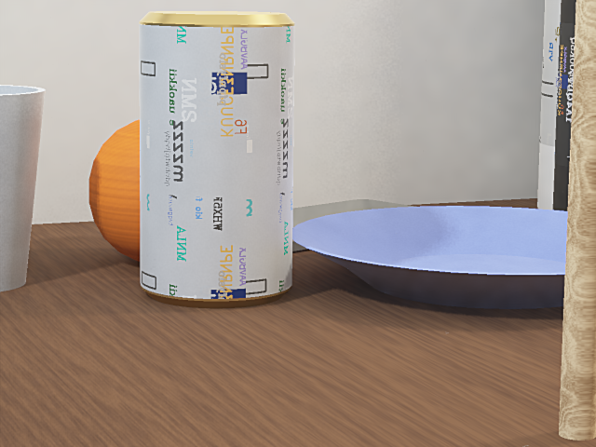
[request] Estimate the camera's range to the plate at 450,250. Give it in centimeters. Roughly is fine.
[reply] About 75 centimeters.
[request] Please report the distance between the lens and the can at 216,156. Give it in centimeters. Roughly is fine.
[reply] About 62 centimeters.
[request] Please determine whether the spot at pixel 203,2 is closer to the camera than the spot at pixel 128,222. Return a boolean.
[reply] False
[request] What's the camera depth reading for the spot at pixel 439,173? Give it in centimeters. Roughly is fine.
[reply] About 94 centimeters.
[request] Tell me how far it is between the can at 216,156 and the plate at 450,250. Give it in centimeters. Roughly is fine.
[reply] About 17 centimeters.
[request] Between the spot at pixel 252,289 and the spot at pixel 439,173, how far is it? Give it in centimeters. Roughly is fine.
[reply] About 33 centimeters.
